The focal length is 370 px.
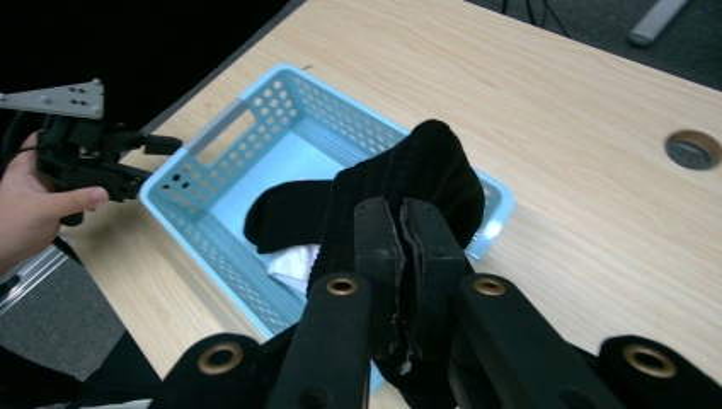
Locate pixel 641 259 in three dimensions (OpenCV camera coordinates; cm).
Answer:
(25.5, 5.1, 33.3)

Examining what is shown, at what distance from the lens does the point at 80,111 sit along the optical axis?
12.91 inches

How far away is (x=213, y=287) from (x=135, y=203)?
0.168 m

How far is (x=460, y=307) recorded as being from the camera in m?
0.070

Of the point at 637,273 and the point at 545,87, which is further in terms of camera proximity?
the point at 545,87

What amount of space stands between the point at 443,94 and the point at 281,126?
203 millimetres

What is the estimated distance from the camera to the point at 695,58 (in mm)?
1161

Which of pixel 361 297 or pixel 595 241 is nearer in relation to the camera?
pixel 361 297

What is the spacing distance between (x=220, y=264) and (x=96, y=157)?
17.2 centimetres

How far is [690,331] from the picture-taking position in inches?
11.92

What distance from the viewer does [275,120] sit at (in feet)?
1.441

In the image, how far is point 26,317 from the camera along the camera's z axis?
43.73 inches

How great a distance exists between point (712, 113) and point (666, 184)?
103 mm

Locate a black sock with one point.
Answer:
(409, 183)

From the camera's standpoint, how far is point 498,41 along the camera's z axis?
1.568 feet

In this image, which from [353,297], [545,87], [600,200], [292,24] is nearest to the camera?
[353,297]

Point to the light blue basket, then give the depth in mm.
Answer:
[205, 135], 382 mm

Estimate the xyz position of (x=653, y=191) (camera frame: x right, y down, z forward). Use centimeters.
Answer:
(28.5, -1.2, 35.8)

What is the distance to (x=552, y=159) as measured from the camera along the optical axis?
1.285ft
